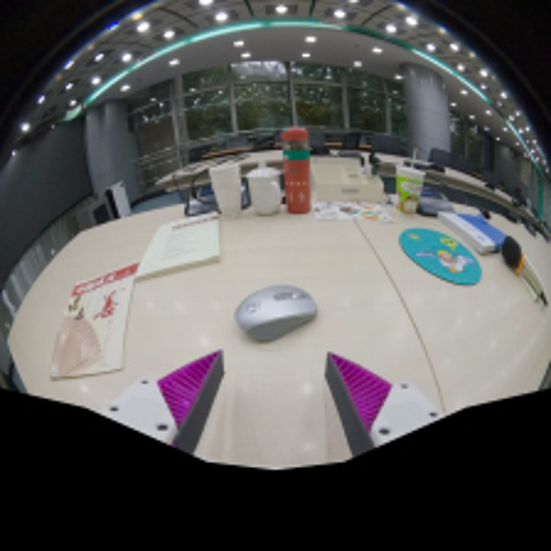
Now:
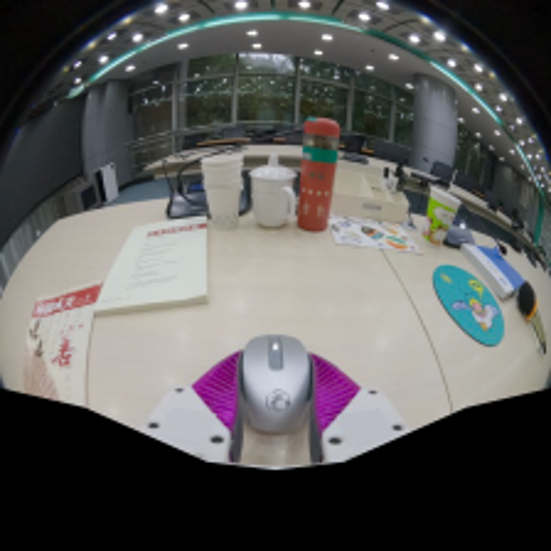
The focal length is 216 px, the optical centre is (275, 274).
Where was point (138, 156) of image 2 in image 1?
[146, 173]
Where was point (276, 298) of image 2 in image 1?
[267, 255]
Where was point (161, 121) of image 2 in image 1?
[163, 137]
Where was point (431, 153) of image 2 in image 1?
[427, 141]
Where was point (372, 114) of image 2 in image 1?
[369, 109]
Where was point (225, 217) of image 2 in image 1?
[231, 210]
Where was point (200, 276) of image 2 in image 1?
[214, 246]
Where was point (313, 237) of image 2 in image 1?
[299, 217]
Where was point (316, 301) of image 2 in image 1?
[295, 254]
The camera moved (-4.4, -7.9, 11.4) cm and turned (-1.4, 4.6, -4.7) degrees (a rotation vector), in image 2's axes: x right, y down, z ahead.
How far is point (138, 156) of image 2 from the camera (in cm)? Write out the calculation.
In image 1: (146, 173)
Lens distortion: too large to triangulate
Depth ≈ 374.5 cm
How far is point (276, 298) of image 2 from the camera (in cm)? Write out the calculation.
In image 1: (267, 255)
Lens distortion: small
Without the rotation = (267, 255) rotated by (1.4, -4.6, 4.7) degrees = (251, 248)
Parallax in y = 248 - 298 = -50 px
Pixels from centre = 248 - 274 = -26 px
Depth = (focal length * move down - pixels from centre * move ahead) / parallax = (216 * (-7.9) - (-26) * 11.4) / (-50) = (-1706.4 - (-296.4)) / (-50) = -1410 / (-50) = 28.2 cm
